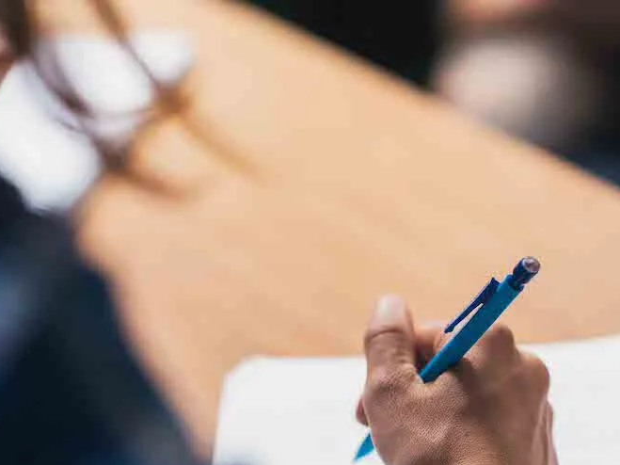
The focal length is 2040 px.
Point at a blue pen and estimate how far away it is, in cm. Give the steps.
Position in the image: (472, 327)
Endpoints: (356, 459), (533, 259)
Size in the image = √((533 − 356)² + (459 − 259)²) = 267 px
Actual size ≈ 11.1 cm
Depth = focal length × actual size / size in the image = 2040 × 11.1 / 267 = 84.8 cm
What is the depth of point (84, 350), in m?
0.647
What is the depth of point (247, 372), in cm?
95.7
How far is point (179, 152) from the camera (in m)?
1.106
